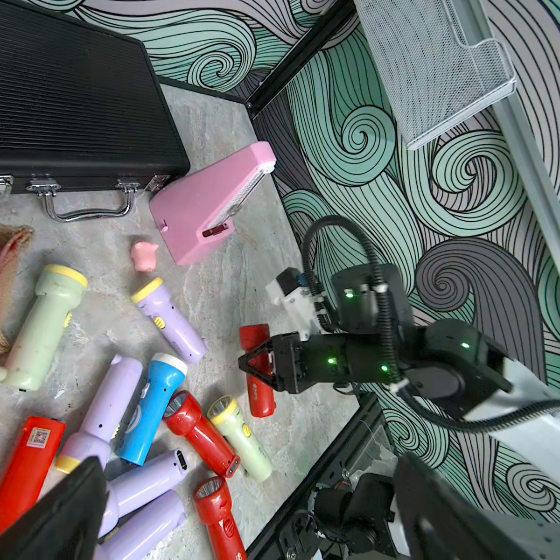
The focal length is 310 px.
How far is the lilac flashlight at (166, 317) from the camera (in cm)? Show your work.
True span ~ 12.2 cm
Opposite edges: (144, 286), (197, 362)
Apparent span = sqrt((197 - 144)**2 + (362 - 286)**2) = 93 px
Depth = focal length * true span / apparent span = 310 * 12.2 / 93 = 40.7 cm
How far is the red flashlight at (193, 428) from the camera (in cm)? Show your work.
True span ~ 12.4 cm
Opposite edges: (171, 399), (229, 477)
Apparent span = sqrt((229 - 171)**2 + (477 - 399)**2) = 97 px
Depth = focal length * true span / apparent span = 310 * 12.4 / 97 = 39.6 cm
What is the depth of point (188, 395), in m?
0.407
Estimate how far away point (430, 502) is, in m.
0.075
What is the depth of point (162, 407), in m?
0.380
